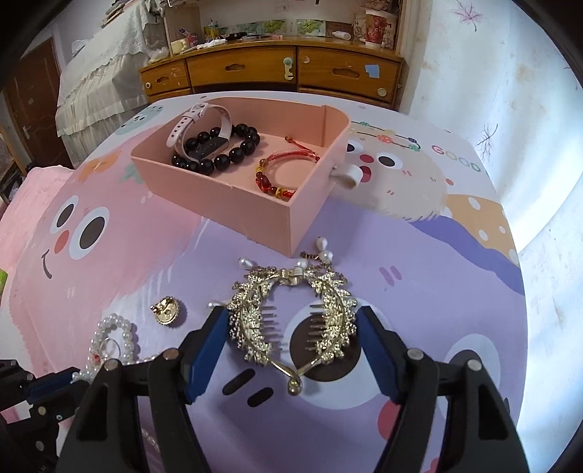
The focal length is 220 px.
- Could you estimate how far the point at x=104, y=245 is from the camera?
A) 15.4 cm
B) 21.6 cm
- A
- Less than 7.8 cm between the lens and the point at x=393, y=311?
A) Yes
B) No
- B
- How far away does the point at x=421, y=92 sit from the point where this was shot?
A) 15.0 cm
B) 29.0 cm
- B
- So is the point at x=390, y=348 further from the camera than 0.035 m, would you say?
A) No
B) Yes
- B
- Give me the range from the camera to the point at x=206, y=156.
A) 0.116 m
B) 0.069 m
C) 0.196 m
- C
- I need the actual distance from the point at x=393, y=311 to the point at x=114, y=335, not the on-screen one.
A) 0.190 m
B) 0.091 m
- A
